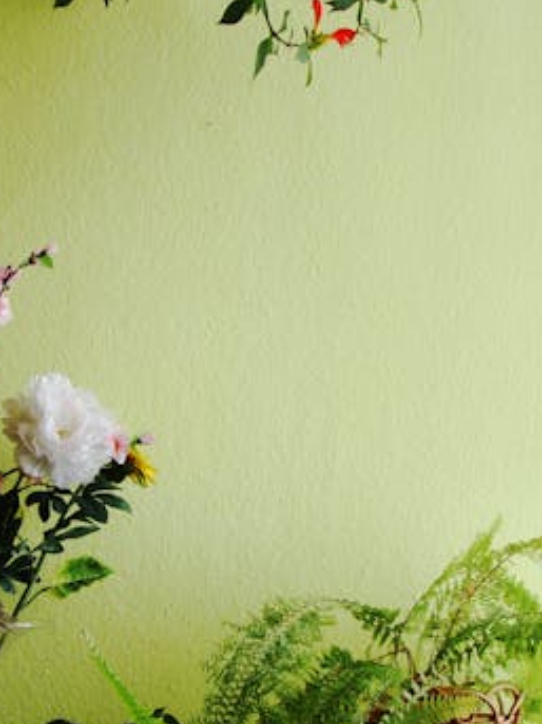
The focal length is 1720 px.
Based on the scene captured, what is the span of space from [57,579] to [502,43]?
1143 mm

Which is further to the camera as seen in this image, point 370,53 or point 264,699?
point 370,53

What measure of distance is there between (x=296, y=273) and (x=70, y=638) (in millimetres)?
667

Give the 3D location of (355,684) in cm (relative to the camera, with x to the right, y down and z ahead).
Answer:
(11, 42, 222)

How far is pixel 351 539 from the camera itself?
2703mm

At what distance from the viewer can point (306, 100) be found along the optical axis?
273 cm

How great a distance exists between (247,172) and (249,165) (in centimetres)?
1

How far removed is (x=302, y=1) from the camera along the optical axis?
2.72 meters

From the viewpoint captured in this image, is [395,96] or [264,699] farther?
[395,96]

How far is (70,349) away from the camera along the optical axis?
2.56m

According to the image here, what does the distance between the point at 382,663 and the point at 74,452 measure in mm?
551

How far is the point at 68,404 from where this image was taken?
224cm

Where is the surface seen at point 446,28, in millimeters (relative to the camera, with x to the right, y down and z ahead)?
(282, -537, 2824)

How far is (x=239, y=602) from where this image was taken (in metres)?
2.62

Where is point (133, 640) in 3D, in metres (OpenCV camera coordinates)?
(-0.21, 0.42, 2.56)

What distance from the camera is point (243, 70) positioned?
2.69 m

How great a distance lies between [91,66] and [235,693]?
96 centimetres

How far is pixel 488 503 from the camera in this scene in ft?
9.12

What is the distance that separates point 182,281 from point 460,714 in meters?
0.81

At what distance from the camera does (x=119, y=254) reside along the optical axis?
2.60 meters
